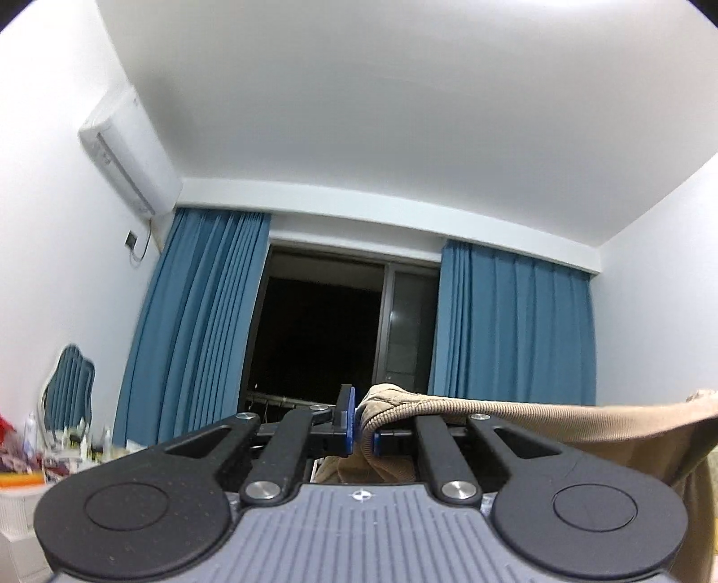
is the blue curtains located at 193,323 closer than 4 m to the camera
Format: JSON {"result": true}
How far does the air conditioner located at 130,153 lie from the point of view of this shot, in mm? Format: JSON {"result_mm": 1293}
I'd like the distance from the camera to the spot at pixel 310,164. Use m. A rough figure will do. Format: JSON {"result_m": 1.88}
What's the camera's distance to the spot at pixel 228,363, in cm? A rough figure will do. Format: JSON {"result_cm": 208}
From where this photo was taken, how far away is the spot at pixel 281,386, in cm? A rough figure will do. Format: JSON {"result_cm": 233}
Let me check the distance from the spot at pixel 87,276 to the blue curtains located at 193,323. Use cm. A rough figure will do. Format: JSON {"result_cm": 86}
